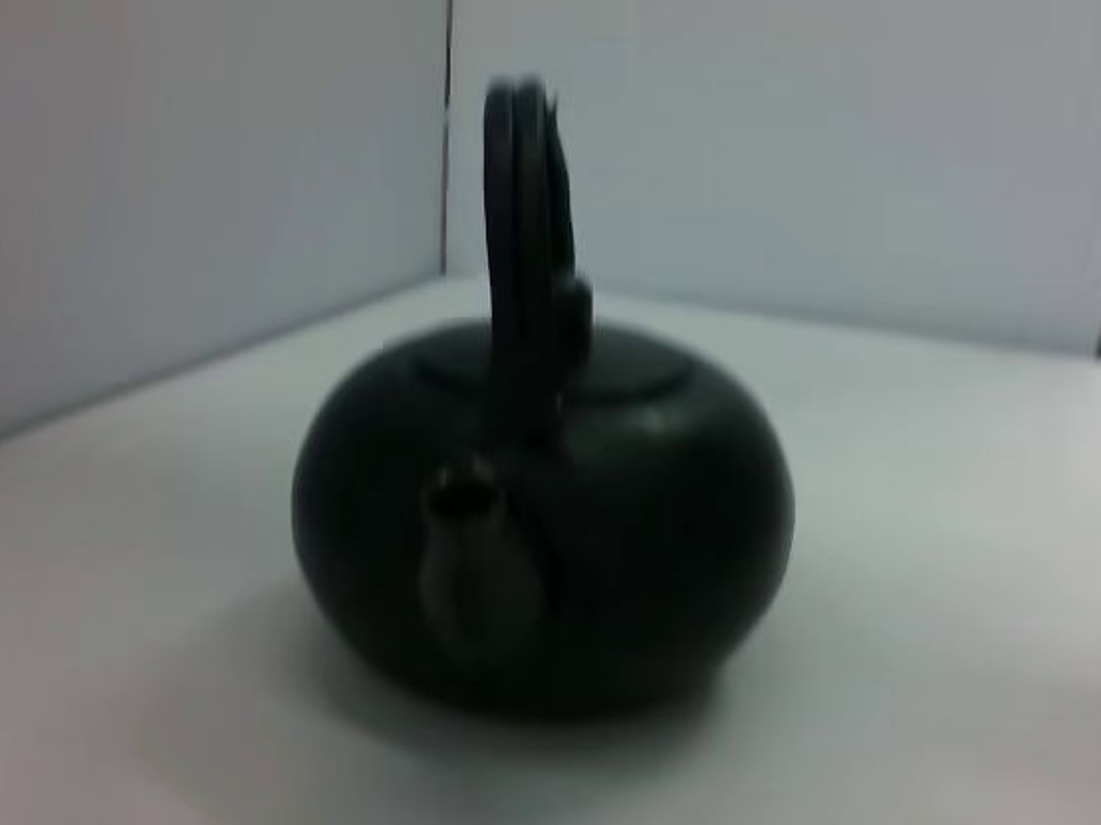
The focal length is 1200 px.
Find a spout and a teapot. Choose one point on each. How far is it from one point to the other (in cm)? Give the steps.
Spout: at (481, 586), depth ≈ 23.7 cm
Teapot: at (542, 500), depth ≈ 26.9 cm
Difference across the image ≈ 2.1 cm
Depth difference = 26.9 - 23.7 = 3.2 cm
Distance = sqrt(difference across the image^2 + depth difference^2) = sqrt(2.1^2 + 3.2^2) = 3.8 cm
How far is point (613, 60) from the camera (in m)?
0.725
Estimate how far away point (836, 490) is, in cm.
46.8
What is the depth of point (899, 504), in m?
0.456
